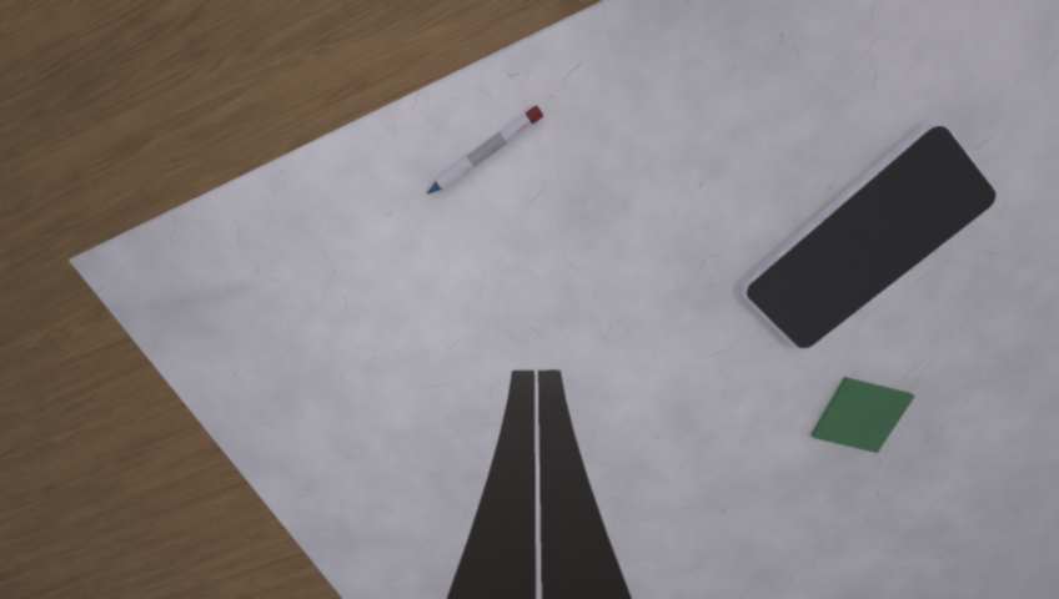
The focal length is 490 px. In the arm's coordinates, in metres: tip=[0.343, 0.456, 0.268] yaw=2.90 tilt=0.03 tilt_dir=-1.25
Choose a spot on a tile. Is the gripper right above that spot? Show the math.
Tile: pixel (862, 414)
Spot straight below the gripper: (539, 200)
Offset right in the picture ≈ 0.247 m
Offset up in the picture ≈ -0.167 m
Picture right, in the arm's axes = (cos(yaw), sin(yaw)) = (cos(2.90), sin(2.90)) = (-0.971, 0.239)
Picture up, in the arm's axes = (-sin(yaw), cos(yaw)) = (-0.239, -0.971)
Move = offset right · picture right + offset up · picture up = 0.247 · (-0.971, 0.239) + (-0.167) · (-0.239, -0.971) = (-0.200, 0.221) m
Target = tip + move = (0.343, 0.456) + (-0.200, 0.221) = (0.143, 0.677) m
Distance to move = √((-0.200)² + 0.221²) = 0.298 m
Lined up (within 0.02 m)? 0.298 ≥ 0.02, so no
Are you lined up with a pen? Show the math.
Pen: pixel (487, 149)
Spot straight below the gripper: (539, 200)
Offset right in the picture ≈ -0.032 m
Offset up in the picture ≈ 0.034 m
Picture right, in the arm's axes = (cos(yaw), sin(yaw)) = (cos(2.90), sin(2.90)) = (-0.971, 0.239)
Picture up, in the arm's axes = (-sin(yaw), cos(yaw)) = (-0.239, -0.971)
Move = offset right · picture right + offset up · picture up = -0.032 · (-0.971, 0.239) + 0.034 · (-0.239, -0.971) = (0.023, -0.041) m
Target = tip + move = (0.343, 0.456) + (0.023, -0.041) = (0.366, 0.415) m
Distance to move = √(0.023² + (-0.041)²) = 0.047 m
Lined up (within 0.02 m)? 0.047 ≥ 0.02, so no
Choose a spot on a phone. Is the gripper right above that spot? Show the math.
Phone: pixel (871, 236)
Spot straight below the gripper: (539, 200)
Offset right in the picture ≈ 0.216 m
Offset up in the picture ≈ -0.024 m
Picture right, in the arm's axes = (cos(yaw), sin(yaw)) = (cos(2.90), sin(2.90)) = (-0.971, 0.239)
Picture up, in the arm's axes = (-sin(yaw), cos(yaw)) = (-0.239, -0.971)
Move = offset right · picture right + offset up · picture up = 0.216 · (-0.971, 0.239) + (-0.024) · (-0.239, -0.971) = (-0.204, 0.075) m
Target = tip + move = (0.343, 0.456) + (-0.204, 0.075) = (0.139, 0.531) m
Distance to move = √((-0.204)² + 0.075²) = 0.217 m
Lined up (within 0.02 m)? 0.217 ≥ 0.02, so no
